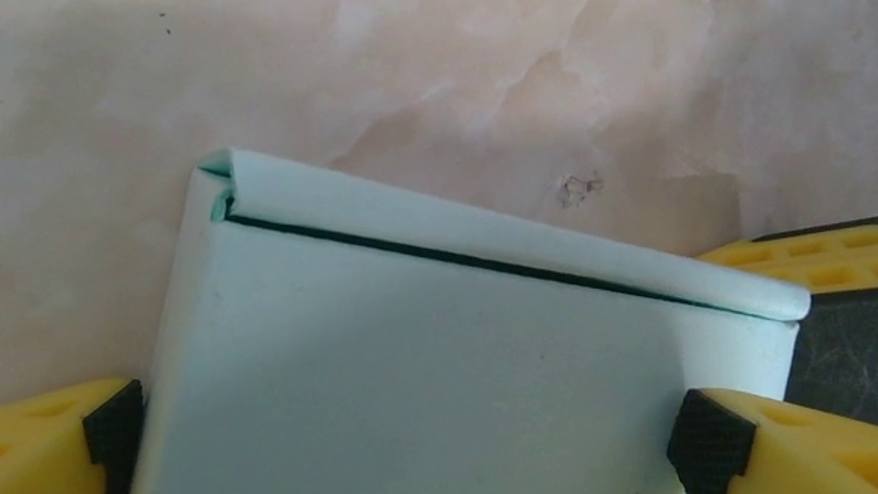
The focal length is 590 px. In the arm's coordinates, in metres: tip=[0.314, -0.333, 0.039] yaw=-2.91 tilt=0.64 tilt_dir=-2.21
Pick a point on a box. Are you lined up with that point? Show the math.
Box: pixel (454, 389)
Going straight down, the gripper lands at: (419, 413)
Gap right in the image ≈ -0.002 m
Gap up in the image ≈ 0.009 m
Image right, in the arm's axes = (cos(yaw), sin(yaw)) = (cos(-2.91), sin(-2.91)) = (-0.973, -0.230)
Image up, in the arm's axes = (-sin(yaw), cos(yaw)) = (0.230, -0.973)
Move = gap right × image right + gap up × image up = -0.002 × (-0.973, -0.230) + 0.009 × (0.230, -0.973) = (0.004, -0.008) m
Target = tip + move = (0.314, -0.333) + (0.004, -0.008) = (0.318, -0.341) m
Distance to move = √(0.004² + (-0.008)²) = 0.009 m
Lined up (within 0.02 m)? 0.009 < 0.02, so yes
